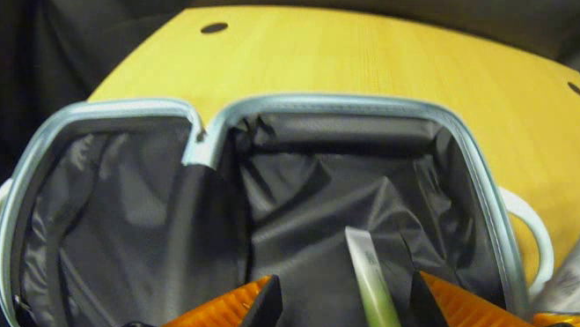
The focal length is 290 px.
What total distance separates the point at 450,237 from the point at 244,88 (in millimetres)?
312

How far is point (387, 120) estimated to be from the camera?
0.778 ft

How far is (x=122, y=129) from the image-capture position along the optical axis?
0.262 m

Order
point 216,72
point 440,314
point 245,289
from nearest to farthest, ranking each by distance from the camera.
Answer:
point 440,314 < point 245,289 < point 216,72

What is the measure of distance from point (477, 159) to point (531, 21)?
0.582 metres

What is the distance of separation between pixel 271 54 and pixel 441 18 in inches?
15.35

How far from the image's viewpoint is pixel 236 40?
0.442 metres

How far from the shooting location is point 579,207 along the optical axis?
0.738 ft

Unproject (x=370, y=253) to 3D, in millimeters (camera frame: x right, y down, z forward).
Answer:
(62, 81, 205)

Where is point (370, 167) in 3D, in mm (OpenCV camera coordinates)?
(76, 4, 261)

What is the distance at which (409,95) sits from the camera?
0.350 metres

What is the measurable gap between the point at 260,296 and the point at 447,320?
8.5 cm

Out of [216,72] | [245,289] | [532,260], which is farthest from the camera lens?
[216,72]

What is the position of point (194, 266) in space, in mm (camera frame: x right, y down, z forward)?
(-62, 70, 156)

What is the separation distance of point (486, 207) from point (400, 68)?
0.303 m

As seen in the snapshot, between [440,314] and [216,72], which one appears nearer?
[440,314]

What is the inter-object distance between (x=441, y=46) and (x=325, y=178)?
1.364 ft

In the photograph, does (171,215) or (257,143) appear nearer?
(171,215)

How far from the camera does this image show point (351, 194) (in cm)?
24.5

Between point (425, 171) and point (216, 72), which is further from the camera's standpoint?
point (216, 72)

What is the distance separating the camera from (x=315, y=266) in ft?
0.682

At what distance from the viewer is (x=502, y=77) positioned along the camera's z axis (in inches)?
15.40

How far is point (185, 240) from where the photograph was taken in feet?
0.532
